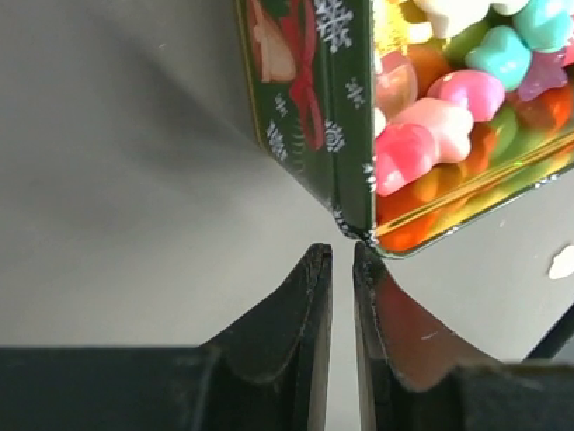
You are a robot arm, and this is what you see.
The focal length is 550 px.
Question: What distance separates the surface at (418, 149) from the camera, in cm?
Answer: 13.0 cm

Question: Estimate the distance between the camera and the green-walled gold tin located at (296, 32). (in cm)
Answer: 10.5 cm

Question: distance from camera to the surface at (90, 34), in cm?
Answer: 11.9 cm

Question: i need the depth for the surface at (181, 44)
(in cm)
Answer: 12.9 cm

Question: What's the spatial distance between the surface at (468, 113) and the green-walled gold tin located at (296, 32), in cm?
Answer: 6.0 cm

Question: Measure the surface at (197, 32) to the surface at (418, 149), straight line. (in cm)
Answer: 6.0 cm

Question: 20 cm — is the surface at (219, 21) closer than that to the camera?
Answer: yes

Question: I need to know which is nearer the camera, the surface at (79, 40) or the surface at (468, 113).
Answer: the surface at (79, 40)

